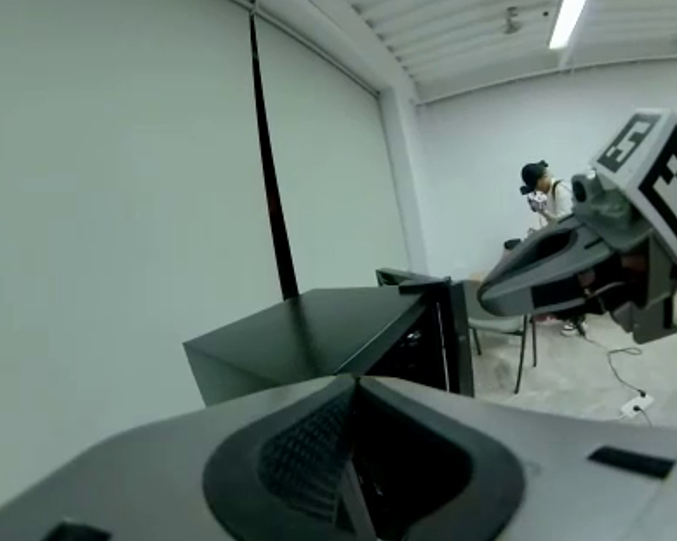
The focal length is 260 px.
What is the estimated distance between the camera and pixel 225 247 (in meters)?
1.05

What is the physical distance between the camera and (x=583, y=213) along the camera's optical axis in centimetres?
15.4

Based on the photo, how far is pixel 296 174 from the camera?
1.41 meters

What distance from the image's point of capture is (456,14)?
160.7cm

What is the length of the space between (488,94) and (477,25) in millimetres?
1057

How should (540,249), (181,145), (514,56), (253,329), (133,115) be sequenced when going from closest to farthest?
(540,249) < (253,329) < (133,115) < (181,145) < (514,56)

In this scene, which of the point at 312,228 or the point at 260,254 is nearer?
the point at 260,254

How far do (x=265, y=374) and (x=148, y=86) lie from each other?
43.73 inches

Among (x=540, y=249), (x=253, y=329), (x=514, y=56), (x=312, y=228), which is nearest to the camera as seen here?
(x=540, y=249)

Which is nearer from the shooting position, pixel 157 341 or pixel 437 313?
pixel 437 313

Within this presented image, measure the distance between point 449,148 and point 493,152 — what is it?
55.7 cm

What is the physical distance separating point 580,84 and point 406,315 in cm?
395.0

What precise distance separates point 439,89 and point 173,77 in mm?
3266

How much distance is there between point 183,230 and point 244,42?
1.11 m

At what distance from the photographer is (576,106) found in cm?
208.5

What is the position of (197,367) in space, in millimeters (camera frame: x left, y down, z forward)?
(269, 189, 465)

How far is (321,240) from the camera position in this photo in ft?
5.07

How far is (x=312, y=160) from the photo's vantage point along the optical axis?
152.5 cm

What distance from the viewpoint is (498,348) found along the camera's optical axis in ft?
6.38

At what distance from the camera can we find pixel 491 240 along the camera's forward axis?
297.2 centimetres

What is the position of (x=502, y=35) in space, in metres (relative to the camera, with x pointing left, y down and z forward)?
(-1.700, -2.449, 1.835)

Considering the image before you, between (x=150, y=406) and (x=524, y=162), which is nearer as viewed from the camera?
(x=150, y=406)

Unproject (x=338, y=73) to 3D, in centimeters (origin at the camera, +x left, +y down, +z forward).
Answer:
(1.9, -165.9, 187.6)
